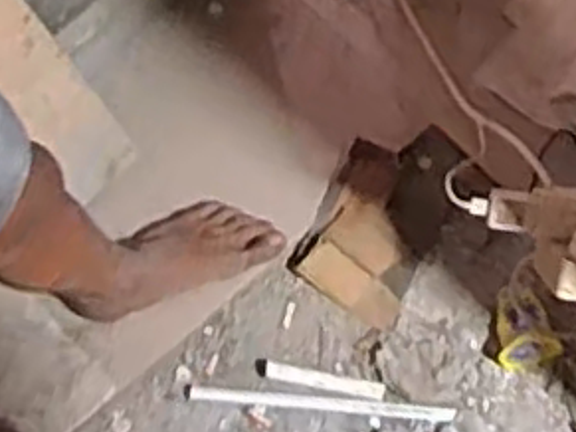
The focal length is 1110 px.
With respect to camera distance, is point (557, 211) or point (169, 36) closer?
point (557, 211)

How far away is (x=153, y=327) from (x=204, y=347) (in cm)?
6.8

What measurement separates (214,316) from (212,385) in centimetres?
8.6

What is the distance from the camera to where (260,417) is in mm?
1365

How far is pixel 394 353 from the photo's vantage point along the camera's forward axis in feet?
4.432

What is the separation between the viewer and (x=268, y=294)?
1408mm

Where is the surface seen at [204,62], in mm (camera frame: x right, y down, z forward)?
(-113, -213, 1558)

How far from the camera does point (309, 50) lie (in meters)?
1.582

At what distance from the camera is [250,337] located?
1398 millimetres

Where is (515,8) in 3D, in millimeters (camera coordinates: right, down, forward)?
(309, -281, 1484)

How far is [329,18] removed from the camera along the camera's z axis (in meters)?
1.569

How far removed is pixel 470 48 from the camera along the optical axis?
1.514m

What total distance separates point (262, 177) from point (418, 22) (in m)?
0.313

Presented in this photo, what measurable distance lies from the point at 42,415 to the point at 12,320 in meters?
0.122

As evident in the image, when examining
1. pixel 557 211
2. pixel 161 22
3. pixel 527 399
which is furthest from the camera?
pixel 161 22

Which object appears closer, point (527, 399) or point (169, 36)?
point (527, 399)

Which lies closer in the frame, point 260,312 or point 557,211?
point 557,211

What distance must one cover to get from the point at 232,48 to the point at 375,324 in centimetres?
44.8

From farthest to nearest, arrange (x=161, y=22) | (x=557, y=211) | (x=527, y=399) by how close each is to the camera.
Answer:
(x=161, y=22) → (x=527, y=399) → (x=557, y=211)

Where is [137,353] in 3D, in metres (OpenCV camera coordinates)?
(-0.184, 0.170, 1.395)

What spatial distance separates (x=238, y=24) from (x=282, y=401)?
52.9 centimetres

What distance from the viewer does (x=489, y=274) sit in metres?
1.412

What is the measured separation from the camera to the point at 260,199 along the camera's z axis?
1603 millimetres
